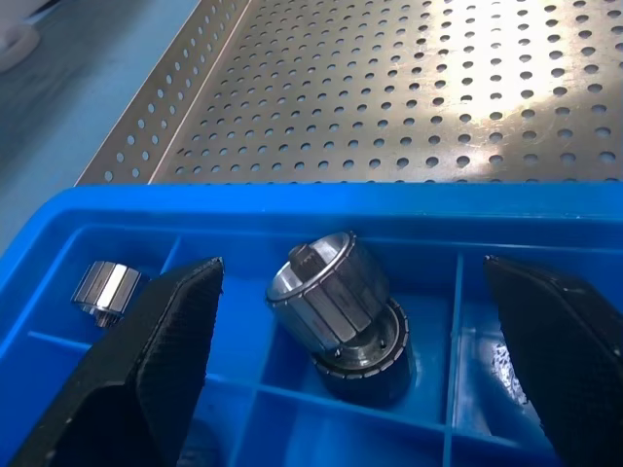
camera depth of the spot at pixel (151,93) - 259 millimetres
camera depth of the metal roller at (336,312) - 112 millimetres
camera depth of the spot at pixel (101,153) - 227 millimetres
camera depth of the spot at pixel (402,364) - 122 millimetres
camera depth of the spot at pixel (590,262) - 107 millimetres
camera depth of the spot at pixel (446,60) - 230 millimetres
